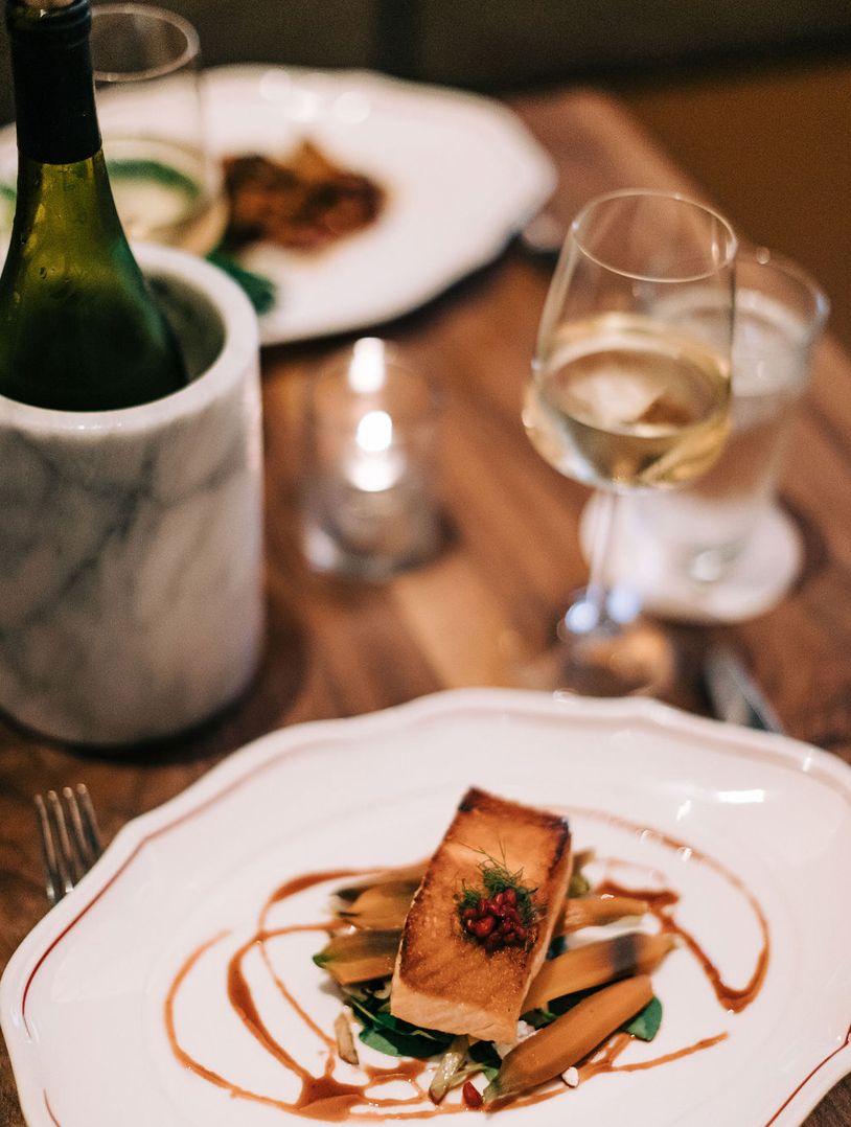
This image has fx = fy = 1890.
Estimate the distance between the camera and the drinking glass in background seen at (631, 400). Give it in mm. 734 mm.
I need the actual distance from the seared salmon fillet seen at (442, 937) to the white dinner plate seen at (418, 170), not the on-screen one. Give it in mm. 542 mm.
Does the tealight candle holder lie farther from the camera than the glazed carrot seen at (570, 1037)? Yes.
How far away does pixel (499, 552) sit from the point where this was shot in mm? 858 mm.
